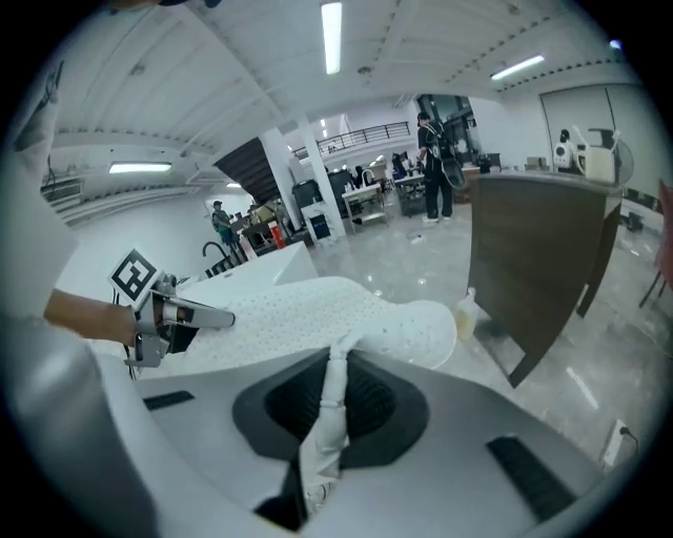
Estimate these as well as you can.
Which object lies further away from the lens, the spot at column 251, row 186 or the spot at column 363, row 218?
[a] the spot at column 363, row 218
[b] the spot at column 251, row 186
[b]
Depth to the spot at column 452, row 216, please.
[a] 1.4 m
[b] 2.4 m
[b]
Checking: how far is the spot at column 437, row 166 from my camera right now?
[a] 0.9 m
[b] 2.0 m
[b]
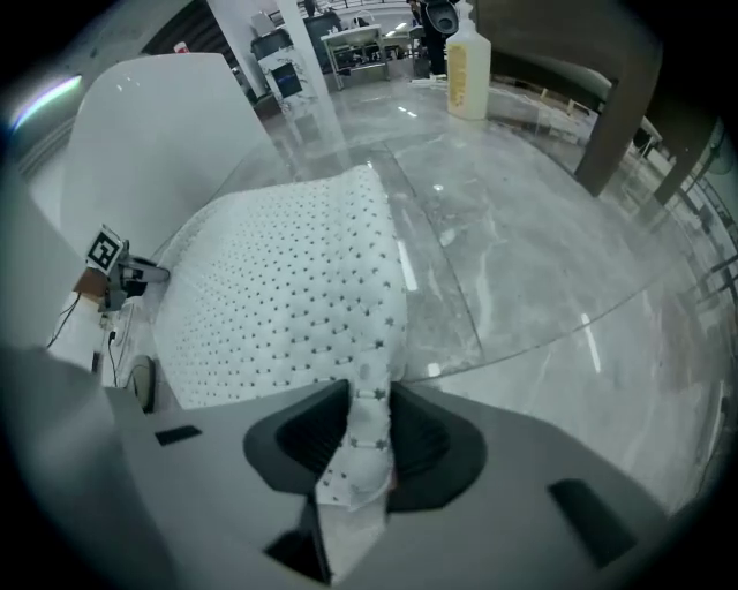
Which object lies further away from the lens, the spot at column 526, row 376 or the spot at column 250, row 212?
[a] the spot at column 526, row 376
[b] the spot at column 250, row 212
[b]
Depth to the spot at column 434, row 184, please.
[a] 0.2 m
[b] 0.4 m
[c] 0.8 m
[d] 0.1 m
[a]
